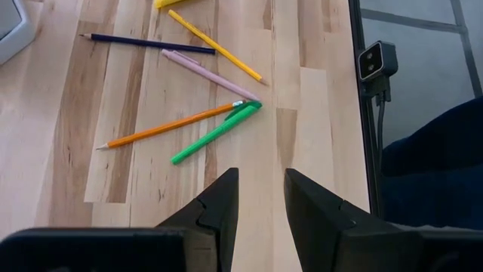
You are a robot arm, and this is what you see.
Does moving the orange pencil near (126, 140) to the image centre require decreasing its x-coordinate?

No.

When passing the green pen near (244, 112) over to the dark pencil near (96, 37), does the object travel leftward in the photo?

Yes.

A sideways reach starts at the orange pencil near (126, 140) and ends at the green pen near (244, 112). Which image direction is that, right or left?

Right.

